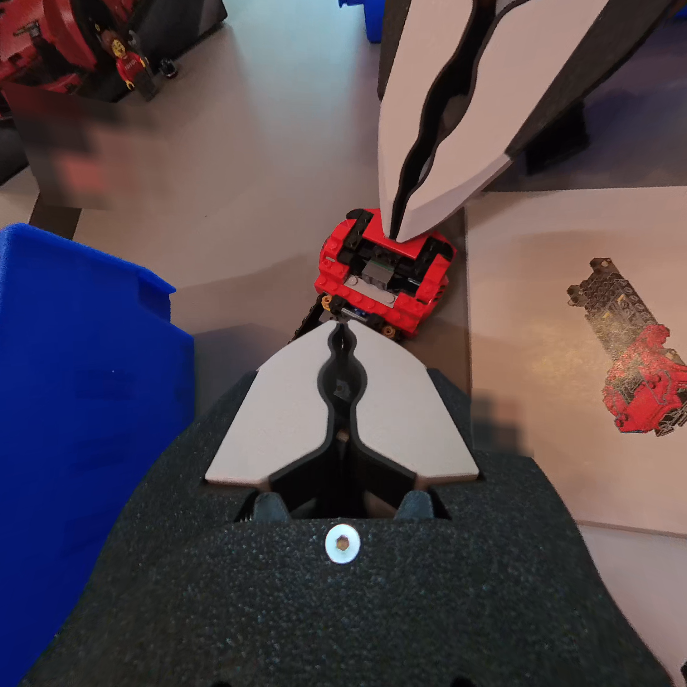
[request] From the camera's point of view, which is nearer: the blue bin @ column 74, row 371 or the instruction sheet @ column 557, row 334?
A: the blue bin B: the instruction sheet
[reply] A
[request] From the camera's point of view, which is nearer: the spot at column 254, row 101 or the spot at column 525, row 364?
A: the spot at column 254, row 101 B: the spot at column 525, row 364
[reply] B
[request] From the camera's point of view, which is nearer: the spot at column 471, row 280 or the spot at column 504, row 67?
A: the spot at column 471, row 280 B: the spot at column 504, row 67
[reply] B
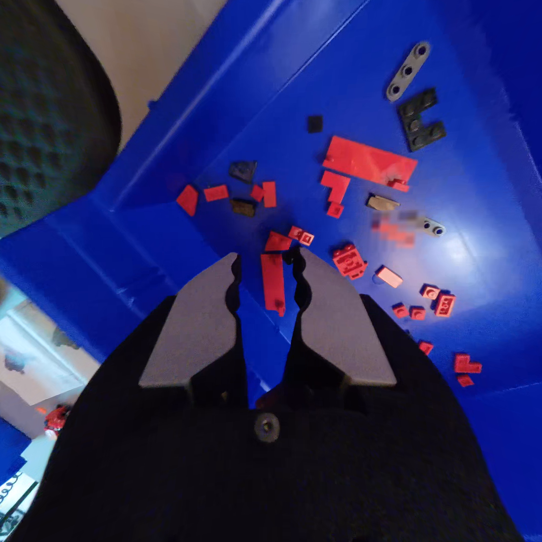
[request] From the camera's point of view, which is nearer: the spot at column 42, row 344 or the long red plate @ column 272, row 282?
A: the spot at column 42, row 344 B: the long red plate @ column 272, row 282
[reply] B
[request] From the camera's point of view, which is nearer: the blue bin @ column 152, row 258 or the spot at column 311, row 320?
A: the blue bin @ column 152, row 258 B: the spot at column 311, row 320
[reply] B
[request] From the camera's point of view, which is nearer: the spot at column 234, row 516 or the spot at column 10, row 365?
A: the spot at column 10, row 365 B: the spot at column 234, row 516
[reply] B
